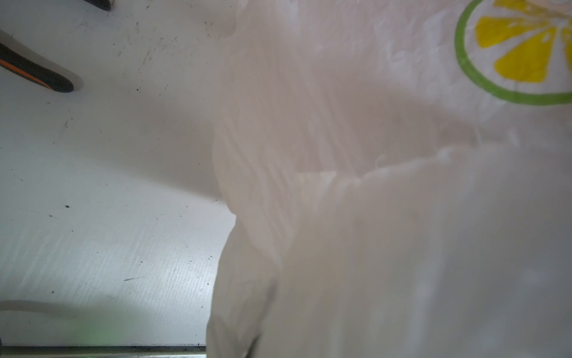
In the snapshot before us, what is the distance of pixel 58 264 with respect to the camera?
177 millimetres

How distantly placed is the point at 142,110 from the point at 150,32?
0.258 ft

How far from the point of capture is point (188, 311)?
0.227 m

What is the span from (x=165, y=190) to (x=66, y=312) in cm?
12.7

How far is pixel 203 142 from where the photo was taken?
0.234 metres

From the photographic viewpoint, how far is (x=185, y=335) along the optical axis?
22.5 centimetres

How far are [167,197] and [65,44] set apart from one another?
0.504 feet

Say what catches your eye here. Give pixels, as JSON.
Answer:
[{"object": "printed lemon slice", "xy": [526, 49]}]

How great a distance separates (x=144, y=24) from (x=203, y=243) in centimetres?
22.9

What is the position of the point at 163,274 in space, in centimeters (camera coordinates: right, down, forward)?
(-13.1, 9.6, 21.5)

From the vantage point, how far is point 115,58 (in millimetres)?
196

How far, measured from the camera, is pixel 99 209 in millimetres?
190

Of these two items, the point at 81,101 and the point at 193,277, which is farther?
the point at 193,277

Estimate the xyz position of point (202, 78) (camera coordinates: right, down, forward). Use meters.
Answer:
(-0.097, -0.110, 0.234)

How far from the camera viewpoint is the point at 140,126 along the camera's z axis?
205mm

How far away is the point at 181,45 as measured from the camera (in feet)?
0.734

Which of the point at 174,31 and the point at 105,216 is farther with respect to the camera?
the point at 174,31
